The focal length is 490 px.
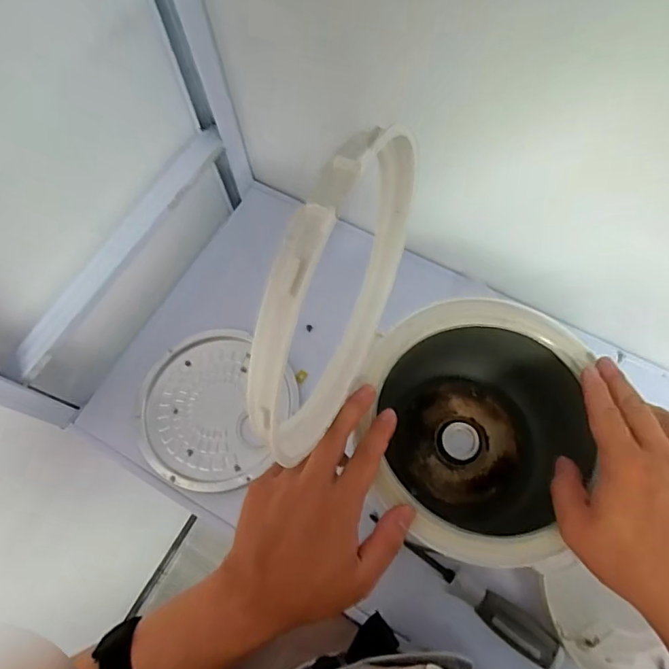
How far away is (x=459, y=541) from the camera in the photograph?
0.349m

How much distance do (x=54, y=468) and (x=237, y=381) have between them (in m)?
0.370

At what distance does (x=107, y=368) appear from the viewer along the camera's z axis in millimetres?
601

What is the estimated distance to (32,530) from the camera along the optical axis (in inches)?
28.31

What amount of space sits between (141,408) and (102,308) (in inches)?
5.03

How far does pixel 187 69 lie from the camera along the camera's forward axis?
51.3 centimetres

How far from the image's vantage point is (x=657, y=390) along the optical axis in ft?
1.874

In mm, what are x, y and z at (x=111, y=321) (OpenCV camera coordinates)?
(-272, -16, 598)

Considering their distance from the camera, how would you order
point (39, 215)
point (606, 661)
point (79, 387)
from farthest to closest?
point (79, 387) > point (39, 215) > point (606, 661)

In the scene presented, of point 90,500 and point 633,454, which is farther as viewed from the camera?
point 90,500

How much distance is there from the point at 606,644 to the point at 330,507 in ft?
1.061

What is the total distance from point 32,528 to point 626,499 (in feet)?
2.534

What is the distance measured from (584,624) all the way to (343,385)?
0.340 meters

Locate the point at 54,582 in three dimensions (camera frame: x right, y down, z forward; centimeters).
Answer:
(-43.8, 38.9, 76.6)

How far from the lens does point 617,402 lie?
13.56 inches

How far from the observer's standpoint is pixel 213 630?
0.310m

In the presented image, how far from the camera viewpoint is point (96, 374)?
59.1 cm

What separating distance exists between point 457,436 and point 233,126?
43.3 centimetres

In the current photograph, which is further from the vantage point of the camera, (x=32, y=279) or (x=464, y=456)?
(x=32, y=279)

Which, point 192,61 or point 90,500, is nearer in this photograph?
point 192,61

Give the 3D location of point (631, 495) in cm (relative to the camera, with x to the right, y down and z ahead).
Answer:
(18.1, 9.9, 29.9)

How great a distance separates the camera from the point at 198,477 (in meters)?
0.536

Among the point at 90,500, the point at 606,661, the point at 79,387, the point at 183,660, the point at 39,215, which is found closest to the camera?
the point at 183,660
